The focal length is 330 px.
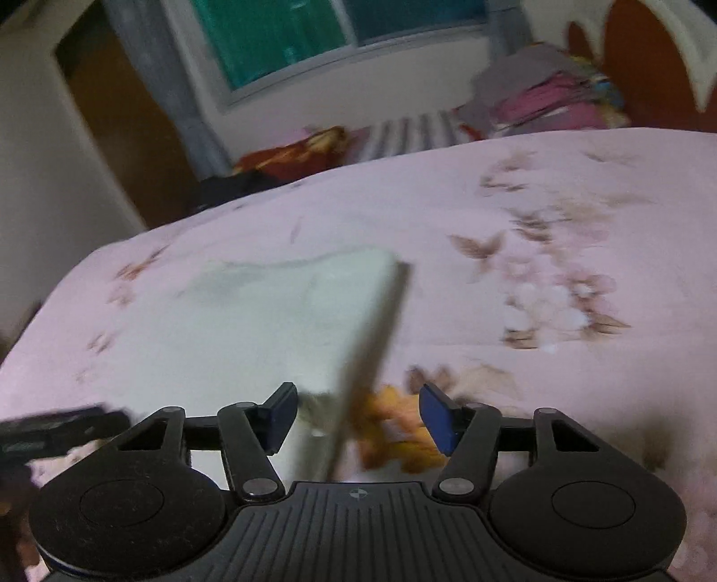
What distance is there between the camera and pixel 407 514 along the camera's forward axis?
5.0cm

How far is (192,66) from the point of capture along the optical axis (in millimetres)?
1385

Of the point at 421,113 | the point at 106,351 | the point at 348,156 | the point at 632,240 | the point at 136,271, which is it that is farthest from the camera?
the point at 421,113

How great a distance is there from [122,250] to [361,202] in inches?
23.22

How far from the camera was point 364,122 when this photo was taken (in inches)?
62.74

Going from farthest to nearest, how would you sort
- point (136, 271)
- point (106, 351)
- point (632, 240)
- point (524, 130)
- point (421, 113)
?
1. point (421, 113)
2. point (524, 130)
3. point (136, 271)
4. point (106, 351)
5. point (632, 240)

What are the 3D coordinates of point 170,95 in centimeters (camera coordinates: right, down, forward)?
(-108.6, -122.9, 138.3)

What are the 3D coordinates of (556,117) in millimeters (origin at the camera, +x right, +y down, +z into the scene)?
(642, -630, 817)

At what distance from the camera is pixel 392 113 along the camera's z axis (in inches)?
60.49

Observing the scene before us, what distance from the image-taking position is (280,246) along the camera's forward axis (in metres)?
0.350

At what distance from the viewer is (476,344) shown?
0.642 ft

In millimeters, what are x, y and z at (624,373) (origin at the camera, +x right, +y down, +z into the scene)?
(149, 36, 143)

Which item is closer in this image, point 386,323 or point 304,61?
point 386,323

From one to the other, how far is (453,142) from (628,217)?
1.025 m

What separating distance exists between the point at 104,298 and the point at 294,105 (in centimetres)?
156.8

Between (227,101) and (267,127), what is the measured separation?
12.78 inches

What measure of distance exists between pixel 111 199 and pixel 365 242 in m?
2.747

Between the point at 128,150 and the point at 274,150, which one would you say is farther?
the point at 128,150

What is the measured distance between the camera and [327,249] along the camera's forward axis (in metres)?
0.318

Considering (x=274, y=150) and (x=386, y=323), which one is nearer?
(x=386, y=323)

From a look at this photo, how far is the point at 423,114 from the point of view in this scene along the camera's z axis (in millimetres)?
1456

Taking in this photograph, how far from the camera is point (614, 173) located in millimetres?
262

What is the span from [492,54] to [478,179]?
59.25 inches
